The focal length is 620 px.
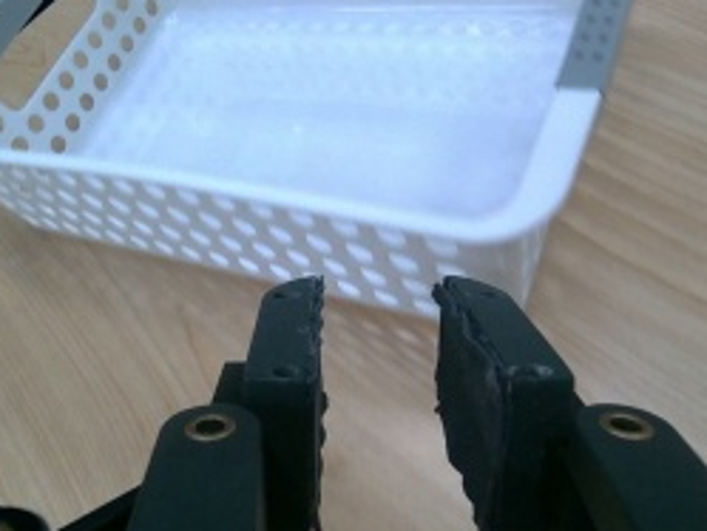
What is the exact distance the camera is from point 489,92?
25.8 centimetres

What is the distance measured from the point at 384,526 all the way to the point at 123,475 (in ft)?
0.327

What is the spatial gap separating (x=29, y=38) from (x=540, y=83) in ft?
1.122

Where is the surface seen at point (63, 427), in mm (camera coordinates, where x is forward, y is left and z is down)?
(238, 115, 64)

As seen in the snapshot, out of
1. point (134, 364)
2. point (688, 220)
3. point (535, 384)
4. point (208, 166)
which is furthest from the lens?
point (208, 166)

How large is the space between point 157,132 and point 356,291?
16.1 cm

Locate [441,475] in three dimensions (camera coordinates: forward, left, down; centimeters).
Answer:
(18.5, -2.6, 6.4)

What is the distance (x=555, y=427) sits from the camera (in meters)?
0.074

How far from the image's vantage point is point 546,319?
7.93 inches

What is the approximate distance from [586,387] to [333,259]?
86 mm

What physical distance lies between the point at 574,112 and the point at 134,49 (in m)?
0.276

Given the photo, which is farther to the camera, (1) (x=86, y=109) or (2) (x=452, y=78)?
(1) (x=86, y=109)

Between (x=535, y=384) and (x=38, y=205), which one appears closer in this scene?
(x=535, y=384)

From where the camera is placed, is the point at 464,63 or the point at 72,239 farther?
the point at 72,239

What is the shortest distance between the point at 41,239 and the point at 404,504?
22.4 cm

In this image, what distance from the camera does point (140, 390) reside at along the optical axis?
23.6 cm

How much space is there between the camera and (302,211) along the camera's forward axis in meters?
0.167

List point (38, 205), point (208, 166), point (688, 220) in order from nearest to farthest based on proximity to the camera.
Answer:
point (688, 220), point (38, 205), point (208, 166)

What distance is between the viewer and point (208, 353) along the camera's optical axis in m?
0.235

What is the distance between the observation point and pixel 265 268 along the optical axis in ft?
0.754

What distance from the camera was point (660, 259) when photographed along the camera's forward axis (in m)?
0.200

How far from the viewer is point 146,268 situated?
268mm

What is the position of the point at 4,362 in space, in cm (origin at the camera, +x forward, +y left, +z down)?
(26.6, 15.5, 4.3)
